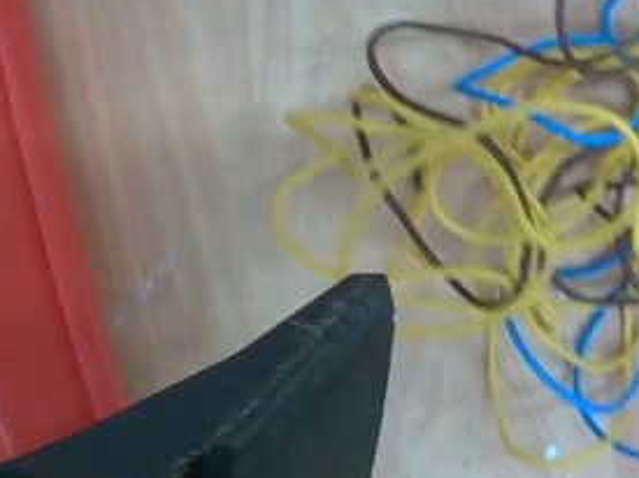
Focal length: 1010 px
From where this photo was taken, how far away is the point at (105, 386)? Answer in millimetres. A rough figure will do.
about 221 mm

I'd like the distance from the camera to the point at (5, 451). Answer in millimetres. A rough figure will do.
about 209 mm

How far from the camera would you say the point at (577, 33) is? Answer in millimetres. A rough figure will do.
about 227 mm

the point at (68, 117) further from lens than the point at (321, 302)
yep

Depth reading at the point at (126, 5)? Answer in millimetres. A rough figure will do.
about 233 mm

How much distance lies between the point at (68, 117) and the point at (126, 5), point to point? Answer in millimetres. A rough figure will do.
about 28 mm

